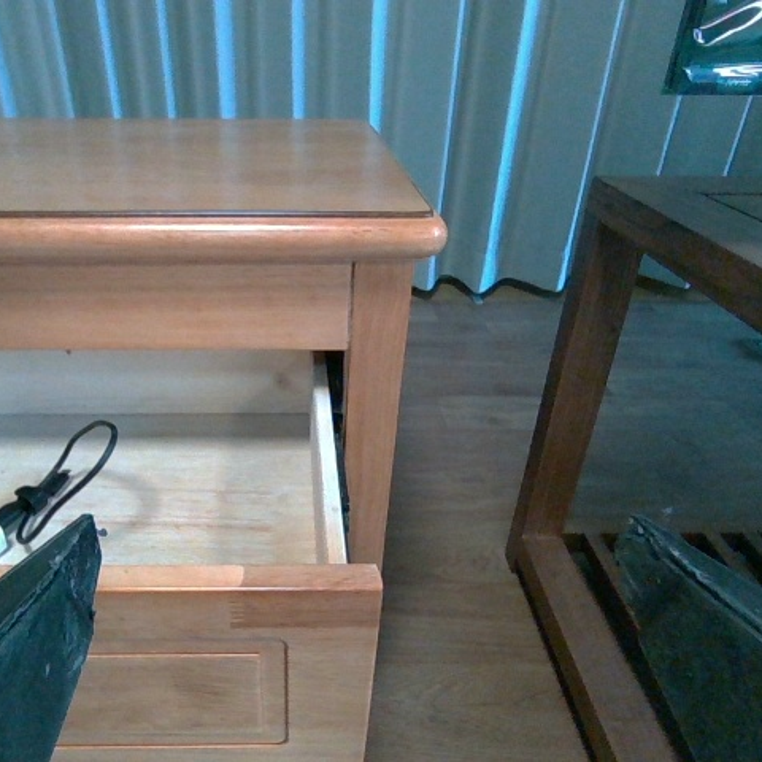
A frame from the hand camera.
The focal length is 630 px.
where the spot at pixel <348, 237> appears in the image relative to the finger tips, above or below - above
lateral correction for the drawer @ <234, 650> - left
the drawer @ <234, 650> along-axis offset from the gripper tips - 99 mm
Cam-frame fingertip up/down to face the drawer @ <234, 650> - down
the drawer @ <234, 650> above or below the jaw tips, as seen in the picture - below
